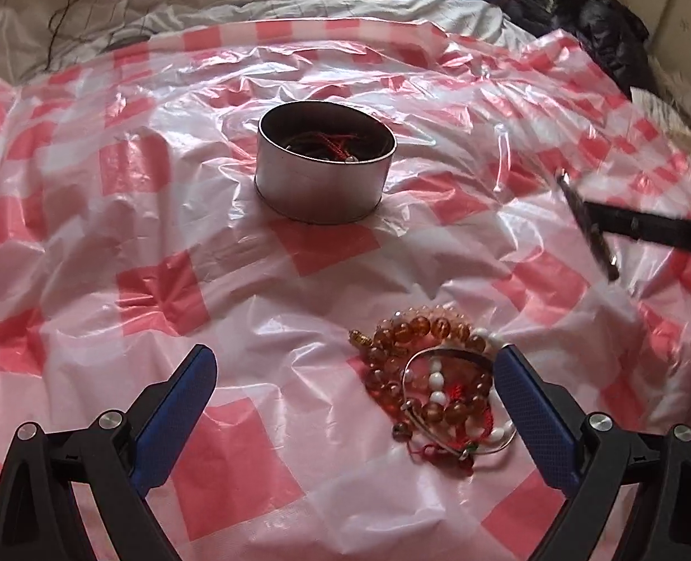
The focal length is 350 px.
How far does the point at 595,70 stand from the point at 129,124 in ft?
2.998

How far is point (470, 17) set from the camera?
2.245 feet

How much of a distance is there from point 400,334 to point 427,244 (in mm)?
71

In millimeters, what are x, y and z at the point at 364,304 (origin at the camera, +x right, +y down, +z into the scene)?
(11, 14, 200)

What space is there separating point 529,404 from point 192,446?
0.429ft

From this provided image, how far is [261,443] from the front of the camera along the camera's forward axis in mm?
133

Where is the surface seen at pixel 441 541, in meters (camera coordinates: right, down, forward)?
(0.038, 0.109, 0.108)

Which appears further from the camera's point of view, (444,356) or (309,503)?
(444,356)

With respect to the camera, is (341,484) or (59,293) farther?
(59,293)

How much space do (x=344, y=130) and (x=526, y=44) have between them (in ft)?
2.745

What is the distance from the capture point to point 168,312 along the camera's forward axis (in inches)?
7.16

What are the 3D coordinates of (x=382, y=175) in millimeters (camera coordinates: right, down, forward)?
(25, -70, 223)

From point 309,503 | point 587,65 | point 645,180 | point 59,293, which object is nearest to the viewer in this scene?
point 309,503

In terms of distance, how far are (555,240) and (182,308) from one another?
26.5 centimetres

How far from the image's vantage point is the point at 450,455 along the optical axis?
141 millimetres

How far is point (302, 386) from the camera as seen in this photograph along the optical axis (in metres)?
0.160

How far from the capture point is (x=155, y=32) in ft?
1.413

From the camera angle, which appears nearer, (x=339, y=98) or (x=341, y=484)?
(x=341, y=484)

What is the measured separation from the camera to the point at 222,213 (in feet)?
0.707

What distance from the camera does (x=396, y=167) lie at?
281mm

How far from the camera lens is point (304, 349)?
0.175m

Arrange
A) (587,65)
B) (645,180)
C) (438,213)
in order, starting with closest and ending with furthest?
(438,213) → (645,180) → (587,65)

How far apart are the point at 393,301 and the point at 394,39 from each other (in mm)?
503
